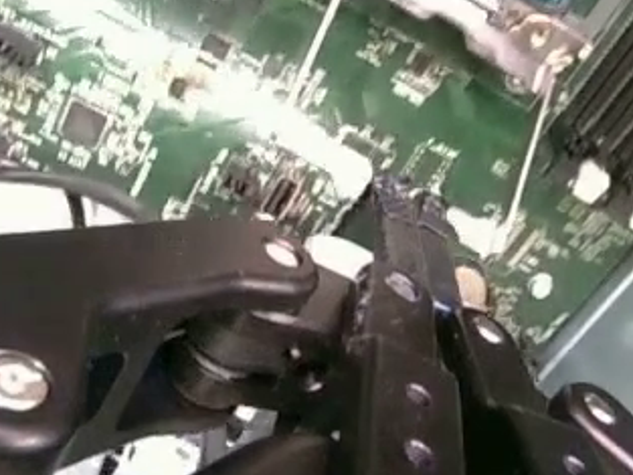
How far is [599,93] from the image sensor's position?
0.220 m

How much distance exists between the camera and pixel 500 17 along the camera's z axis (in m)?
0.209

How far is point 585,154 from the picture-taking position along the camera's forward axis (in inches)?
8.75

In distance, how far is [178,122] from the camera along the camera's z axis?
23.3 cm

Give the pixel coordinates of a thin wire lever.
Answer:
(324, 27)

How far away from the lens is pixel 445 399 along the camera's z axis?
0.094m

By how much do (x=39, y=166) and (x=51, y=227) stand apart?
0.030m

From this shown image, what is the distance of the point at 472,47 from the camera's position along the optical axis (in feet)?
0.707

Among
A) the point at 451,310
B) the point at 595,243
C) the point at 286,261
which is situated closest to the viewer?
the point at 286,261

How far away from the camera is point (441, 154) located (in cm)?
23.5

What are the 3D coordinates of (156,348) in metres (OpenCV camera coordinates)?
(-0.022, 0.015, 0.110)

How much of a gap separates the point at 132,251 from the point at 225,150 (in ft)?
0.463

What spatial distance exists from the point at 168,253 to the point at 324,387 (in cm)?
2.6

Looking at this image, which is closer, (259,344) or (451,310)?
(259,344)

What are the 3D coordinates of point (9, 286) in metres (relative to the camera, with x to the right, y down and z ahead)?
(-0.031, 0.005, 0.080)

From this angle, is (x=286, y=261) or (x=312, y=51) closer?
(x=286, y=261)

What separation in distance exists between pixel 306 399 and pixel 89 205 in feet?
0.557

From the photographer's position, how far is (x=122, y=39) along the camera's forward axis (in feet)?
0.727
